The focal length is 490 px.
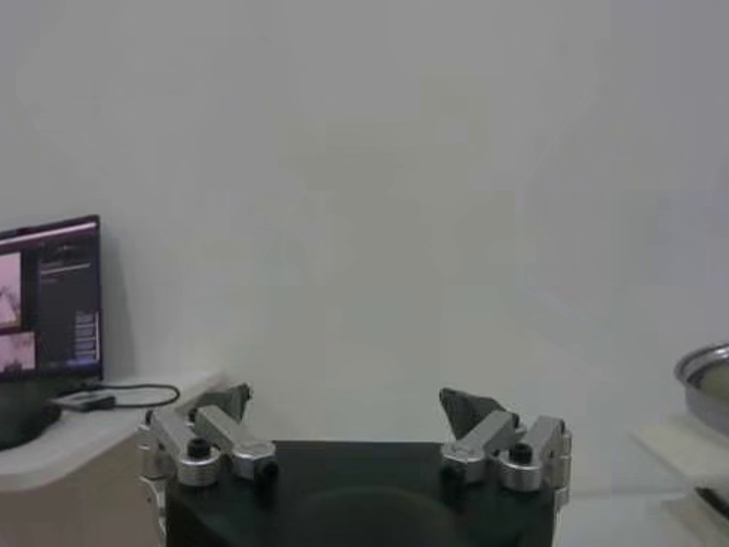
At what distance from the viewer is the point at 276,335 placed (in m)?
0.680

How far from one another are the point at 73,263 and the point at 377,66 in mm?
527

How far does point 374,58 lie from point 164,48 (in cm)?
32.4

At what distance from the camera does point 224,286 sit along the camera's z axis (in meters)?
0.693

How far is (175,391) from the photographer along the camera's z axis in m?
0.555

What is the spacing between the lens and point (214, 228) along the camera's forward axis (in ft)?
2.291

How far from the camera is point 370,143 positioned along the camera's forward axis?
26.44 inches

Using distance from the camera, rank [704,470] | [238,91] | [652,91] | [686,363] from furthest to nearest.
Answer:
[238,91] → [652,91] → [686,363] → [704,470]

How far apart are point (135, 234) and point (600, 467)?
0.707 m

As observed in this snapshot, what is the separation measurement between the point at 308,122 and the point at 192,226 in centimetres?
22.5

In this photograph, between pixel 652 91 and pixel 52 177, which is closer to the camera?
pixel 652 91

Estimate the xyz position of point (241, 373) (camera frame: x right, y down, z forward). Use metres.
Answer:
(-0.177, 0.143, 0.685)

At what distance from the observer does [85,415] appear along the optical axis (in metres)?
0.509

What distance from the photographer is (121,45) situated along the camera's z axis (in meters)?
0.731

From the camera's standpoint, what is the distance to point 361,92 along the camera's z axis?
67.6cm

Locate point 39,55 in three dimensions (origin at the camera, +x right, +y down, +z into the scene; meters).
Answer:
(-0.527, -0.352, 0.752)

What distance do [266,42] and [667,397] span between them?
701 millimetres

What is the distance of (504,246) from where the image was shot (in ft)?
2.110

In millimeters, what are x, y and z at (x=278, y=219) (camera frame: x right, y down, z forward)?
(-123, -76, 685)

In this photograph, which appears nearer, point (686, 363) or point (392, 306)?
point (686, 363)

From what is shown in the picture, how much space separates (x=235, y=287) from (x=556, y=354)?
436 mm

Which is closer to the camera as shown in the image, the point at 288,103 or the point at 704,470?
the point at 704,470

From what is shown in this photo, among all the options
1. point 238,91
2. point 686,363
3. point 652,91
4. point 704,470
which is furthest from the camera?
point 238,91
